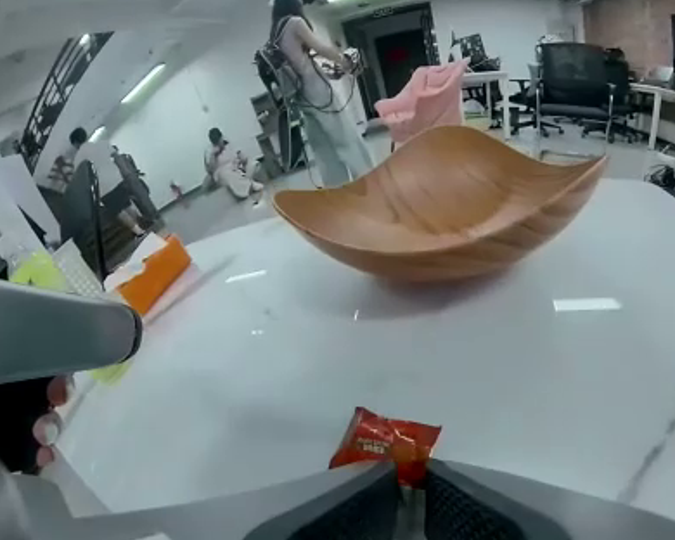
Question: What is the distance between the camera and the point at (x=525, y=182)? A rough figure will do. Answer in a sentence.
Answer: The estimated depth of the point at (x=525, y=182) from the camera is 20 centimetres.

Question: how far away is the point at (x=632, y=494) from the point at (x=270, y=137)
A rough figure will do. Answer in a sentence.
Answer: The direct distance between the point at (x=270, y=137) and the point at (x=632, y=494) works out to 485 centimetres.

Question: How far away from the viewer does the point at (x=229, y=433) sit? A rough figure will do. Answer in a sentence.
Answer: Looking through the camera, the point at (x=229, y=433) is about 16 centimetres away.

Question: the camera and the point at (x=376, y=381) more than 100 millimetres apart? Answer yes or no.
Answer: yes

